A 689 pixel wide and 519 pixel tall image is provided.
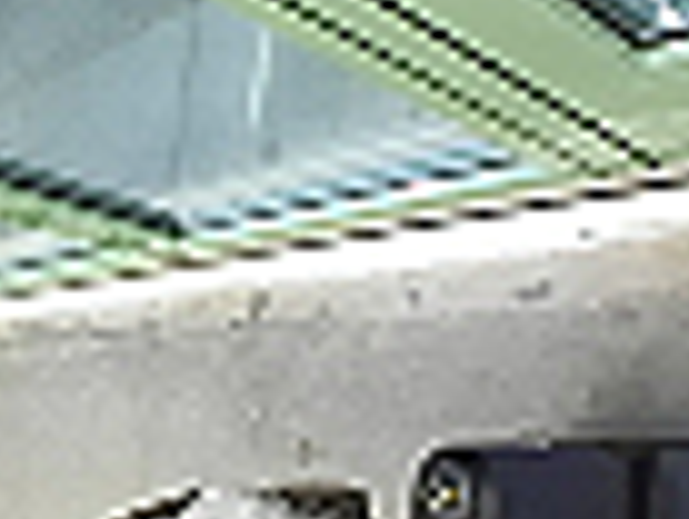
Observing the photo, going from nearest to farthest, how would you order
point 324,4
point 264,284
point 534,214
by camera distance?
point 324,4
point 534,214
point 264,284

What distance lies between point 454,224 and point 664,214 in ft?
1.00

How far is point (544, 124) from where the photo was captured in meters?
1.03

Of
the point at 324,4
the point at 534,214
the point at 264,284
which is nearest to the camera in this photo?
the point at 324,4

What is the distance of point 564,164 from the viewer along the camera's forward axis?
1.14 m

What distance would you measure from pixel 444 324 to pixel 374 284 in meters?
0.15

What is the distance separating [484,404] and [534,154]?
13.65 inches

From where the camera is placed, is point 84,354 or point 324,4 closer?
point 324,4

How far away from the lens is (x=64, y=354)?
2020 mm

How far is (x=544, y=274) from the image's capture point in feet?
4.02

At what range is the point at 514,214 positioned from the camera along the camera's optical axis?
127.7 cm

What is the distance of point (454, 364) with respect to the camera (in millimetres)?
1293

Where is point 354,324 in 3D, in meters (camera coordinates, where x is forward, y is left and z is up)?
(1.435, -0.012, -0.100)

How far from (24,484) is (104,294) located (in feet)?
1.55

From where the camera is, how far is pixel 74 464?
188.6 centimetres

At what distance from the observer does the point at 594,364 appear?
115.6 centimetres

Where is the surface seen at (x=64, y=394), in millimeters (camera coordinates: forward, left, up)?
(1980, 621, -300)

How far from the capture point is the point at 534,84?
939 millimetres

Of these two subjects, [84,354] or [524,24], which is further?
[84,354]

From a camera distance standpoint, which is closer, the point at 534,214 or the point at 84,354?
the point at 534,214

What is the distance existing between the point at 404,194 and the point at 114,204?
559mm

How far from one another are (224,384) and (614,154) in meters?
0.82

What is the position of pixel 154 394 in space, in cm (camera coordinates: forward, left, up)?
(175.3, 37.0, -26.2)
